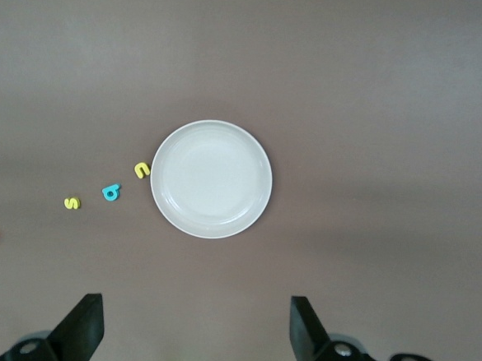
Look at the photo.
displacement to the plate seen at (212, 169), fingertip origin, gripper axes
Report lengths in cm. Digits only. Count right and down and forward as positive.
0.0, -4.5, 38.1
